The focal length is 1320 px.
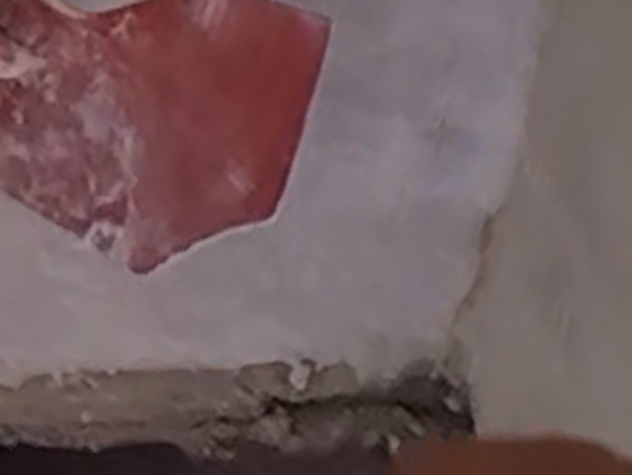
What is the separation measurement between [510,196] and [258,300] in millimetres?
213

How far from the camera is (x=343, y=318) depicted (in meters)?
1.016

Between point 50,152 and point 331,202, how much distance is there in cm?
40.4

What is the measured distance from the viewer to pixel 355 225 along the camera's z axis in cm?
92.6

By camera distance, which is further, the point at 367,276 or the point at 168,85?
the point at 367,276

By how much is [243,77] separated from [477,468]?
0.573 ft

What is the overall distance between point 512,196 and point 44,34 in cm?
44.9

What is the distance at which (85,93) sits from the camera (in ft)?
1.671

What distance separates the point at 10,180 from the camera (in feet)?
1.750

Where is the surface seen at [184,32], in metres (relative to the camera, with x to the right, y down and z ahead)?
(-0.049, -0.075, 0.484)

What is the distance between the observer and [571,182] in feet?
2.445

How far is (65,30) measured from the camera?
51.1 cm

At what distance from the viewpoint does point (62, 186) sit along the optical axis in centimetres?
52.2

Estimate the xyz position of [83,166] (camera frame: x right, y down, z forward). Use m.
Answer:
(-0.091, -0.028, 0.515)

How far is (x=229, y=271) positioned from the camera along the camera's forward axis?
3.151ft

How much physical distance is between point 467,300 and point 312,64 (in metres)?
0.539

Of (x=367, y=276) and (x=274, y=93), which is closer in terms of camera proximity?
(x=274, y=93)

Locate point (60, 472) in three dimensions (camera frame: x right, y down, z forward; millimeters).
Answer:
(-73, 67, 372)

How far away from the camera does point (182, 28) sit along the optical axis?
1.588 ft
